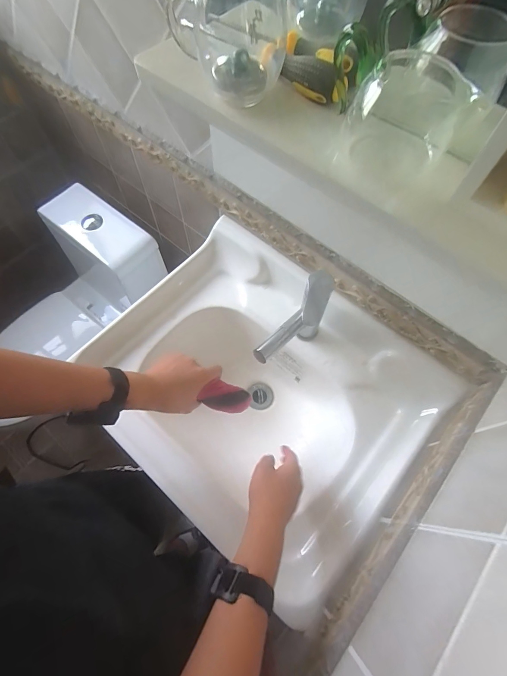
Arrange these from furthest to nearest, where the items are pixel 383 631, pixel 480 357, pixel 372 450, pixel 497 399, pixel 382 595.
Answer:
pixel 372 450
pixel 480 357
pixel 497 399
pixel 382 595
pixel 383 631

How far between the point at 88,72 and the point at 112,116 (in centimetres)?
11.0

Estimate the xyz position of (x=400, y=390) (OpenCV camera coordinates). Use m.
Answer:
(0.275, 0.098, 0.633)

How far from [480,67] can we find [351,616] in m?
0.588

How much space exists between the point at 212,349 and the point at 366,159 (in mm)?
465

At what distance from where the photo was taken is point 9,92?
3.460 ft

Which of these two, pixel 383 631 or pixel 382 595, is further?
pixel 382 595

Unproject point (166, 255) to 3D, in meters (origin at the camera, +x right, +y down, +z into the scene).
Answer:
(-0.295, -0.279, 1.142)

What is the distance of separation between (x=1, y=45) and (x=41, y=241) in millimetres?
637

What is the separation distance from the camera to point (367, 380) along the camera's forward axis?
660 millimetres

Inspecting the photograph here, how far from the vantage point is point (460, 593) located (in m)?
0.274

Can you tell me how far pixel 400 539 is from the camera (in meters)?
0.424

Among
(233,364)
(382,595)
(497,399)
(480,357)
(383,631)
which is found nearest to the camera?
(383,631)

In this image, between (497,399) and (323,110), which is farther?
(497,399)

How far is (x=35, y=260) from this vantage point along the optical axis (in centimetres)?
140.0

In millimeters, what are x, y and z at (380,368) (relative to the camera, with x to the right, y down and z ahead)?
(245, 59, 653)

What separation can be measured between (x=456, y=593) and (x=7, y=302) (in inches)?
64.17

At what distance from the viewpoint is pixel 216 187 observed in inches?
27.88

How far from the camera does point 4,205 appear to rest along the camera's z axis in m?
1.235

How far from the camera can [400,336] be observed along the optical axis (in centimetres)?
62.1

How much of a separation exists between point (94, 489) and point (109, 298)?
79.8cm

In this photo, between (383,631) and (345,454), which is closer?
(383,631)

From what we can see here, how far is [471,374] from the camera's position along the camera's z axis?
57.3cm
